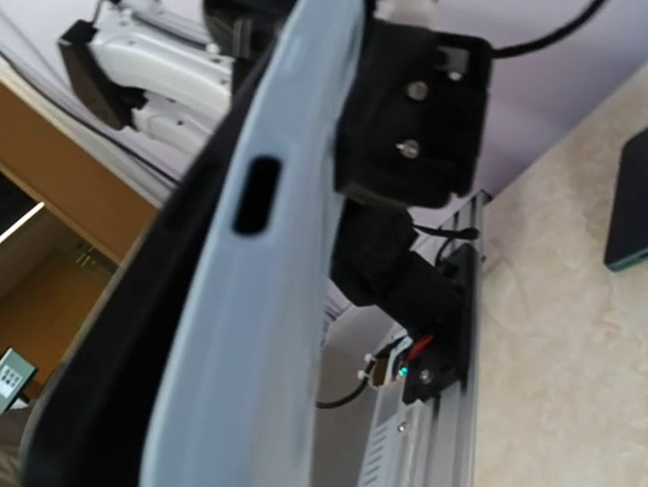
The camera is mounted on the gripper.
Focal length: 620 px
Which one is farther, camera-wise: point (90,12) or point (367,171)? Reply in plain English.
Between point (367,171) and point (90,12), the one that lies farther from the camera is point (90,12).
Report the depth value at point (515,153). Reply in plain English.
As far as I can tell, point (515,153) is 0.707 meters from the camera.
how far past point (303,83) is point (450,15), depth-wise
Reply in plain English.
Seen from the camera, point (450,15) lies further off than point (303,83) by about 0.533 meters.
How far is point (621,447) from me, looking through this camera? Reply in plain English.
Relative to the camera, point (621,447) sits at a depth of 0.294 meters.
